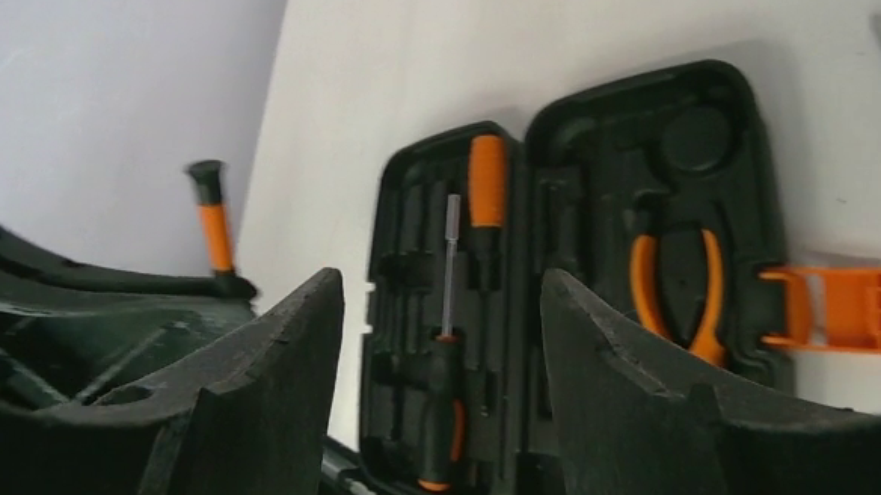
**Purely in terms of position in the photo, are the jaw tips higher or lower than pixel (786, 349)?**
Higher.

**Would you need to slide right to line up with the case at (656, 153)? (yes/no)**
Yes.

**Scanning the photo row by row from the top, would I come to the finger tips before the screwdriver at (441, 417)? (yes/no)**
Yes.

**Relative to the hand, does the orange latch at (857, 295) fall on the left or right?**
Right.

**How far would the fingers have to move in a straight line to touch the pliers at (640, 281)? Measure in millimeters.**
187 millimeters.

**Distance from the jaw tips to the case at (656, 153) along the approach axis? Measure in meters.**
0.152 meters.

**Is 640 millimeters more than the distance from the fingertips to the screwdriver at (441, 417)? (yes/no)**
Yes.

